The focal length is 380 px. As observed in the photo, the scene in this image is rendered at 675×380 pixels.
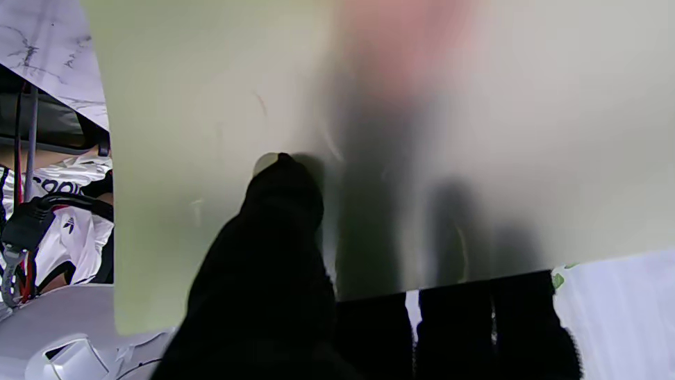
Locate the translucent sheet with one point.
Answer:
(560, 92)

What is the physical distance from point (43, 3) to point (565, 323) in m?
0.810

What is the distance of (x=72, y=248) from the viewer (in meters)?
1.232

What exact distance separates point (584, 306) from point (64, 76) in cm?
78.3

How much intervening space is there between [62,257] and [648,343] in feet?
4.666

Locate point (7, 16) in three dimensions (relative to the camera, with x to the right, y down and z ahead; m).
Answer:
(-0.241, -0.128, 0.294)

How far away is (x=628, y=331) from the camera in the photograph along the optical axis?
1.797 ft

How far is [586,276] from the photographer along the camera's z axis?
60.7 centimetres

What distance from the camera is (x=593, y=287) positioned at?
596 millimetres

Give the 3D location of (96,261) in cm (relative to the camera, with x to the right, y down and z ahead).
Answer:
(-80.9, 24.1, 136.3)

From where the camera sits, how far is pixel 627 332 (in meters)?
0.550

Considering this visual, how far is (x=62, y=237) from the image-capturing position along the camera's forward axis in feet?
3.874

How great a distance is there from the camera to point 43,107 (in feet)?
3.123

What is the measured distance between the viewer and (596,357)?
60.0 cm
